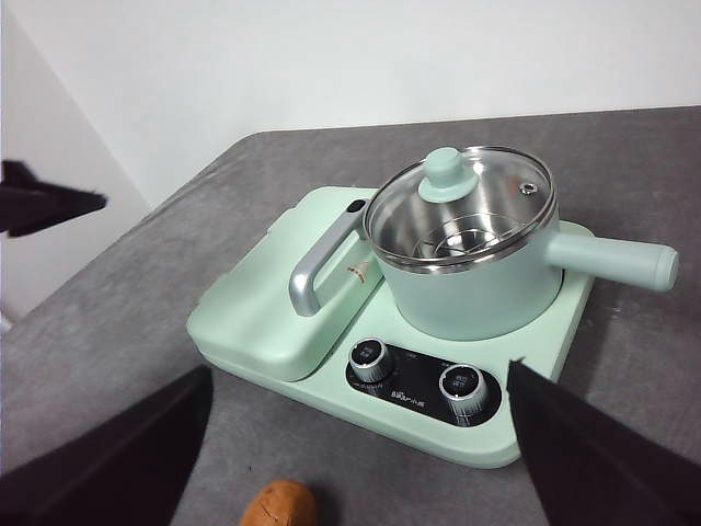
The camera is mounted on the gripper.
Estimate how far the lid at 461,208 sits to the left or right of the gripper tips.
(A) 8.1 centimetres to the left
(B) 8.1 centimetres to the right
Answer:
(B) 8.1 centimetres to the right
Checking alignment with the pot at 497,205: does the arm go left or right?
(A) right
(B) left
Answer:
(A) right
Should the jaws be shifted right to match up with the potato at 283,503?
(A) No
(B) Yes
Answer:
(A) No
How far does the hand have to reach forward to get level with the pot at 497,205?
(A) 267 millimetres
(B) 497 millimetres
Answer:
(A) 267 millimetres
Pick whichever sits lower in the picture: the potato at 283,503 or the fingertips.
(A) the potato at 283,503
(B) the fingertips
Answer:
(A) the potato at 283,503
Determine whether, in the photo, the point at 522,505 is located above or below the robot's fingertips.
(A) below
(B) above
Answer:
(A) below
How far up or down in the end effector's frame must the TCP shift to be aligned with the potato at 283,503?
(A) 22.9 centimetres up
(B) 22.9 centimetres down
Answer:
(B) 22.9 centimetres down
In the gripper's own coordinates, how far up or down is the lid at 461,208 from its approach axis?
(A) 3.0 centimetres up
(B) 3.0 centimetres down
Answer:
(B) 3.0 centimetres down
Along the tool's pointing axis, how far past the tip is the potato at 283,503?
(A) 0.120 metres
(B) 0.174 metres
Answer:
(B) 0.174 metres
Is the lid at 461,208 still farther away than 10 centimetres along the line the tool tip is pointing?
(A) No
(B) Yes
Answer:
(B) Yes
